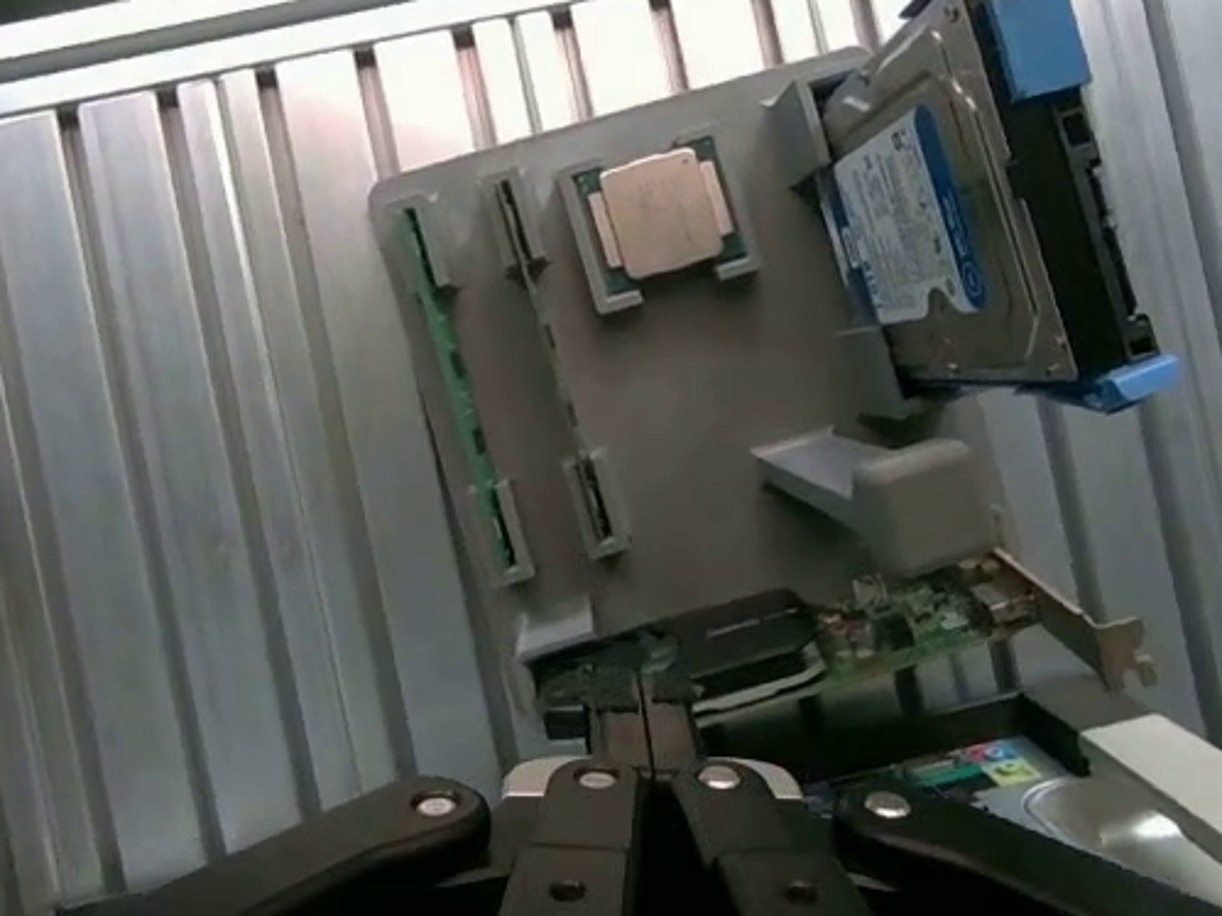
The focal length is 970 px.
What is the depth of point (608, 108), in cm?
38.4
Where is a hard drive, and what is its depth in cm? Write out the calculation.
Position in the image: (970, 216)
Endpoints: (923, 8), (1017, 383)
Span in the image = sqrt((1017 - 923)^2 + (383 - 8)^2) = 387 px
Real span ≈ 10.2 cm
Distance = focal length * real span / span in the image = 970 * 10.2 / 387 = 25.6 cm
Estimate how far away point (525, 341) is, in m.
0.371
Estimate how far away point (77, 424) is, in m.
0.376
